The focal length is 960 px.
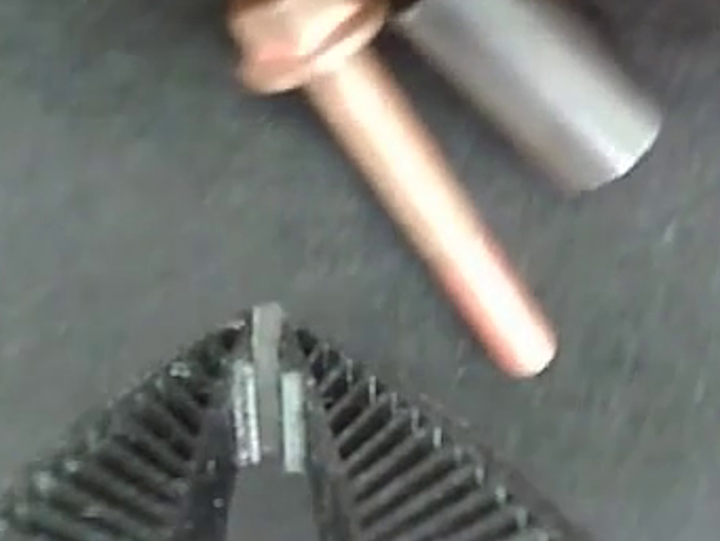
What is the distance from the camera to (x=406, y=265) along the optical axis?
136mm

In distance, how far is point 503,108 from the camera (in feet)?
0.391

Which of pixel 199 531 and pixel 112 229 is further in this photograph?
pixel 112 229

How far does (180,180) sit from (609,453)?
0.078m

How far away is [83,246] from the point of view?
13.8 centimetres

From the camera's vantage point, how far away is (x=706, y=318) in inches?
5.34

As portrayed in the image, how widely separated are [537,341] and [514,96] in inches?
1.54

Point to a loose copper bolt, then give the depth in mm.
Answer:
[389,193], 127 mm

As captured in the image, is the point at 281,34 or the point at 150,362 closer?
the point at 281,34

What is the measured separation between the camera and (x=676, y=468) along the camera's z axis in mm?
153

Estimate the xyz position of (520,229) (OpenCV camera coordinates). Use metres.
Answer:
(0.022, -0.006, 0.130)

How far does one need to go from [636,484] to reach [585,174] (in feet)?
0.191

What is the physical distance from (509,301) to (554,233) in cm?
1.2

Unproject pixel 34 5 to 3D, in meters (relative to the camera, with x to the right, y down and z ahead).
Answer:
(-0.040, -0.033, 0.118)

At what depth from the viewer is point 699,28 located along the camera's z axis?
11.3cm

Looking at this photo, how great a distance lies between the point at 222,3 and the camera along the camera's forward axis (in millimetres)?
116

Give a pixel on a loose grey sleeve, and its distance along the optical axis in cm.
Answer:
(526, 98), 11.7 cm

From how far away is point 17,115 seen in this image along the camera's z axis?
127 millimetres
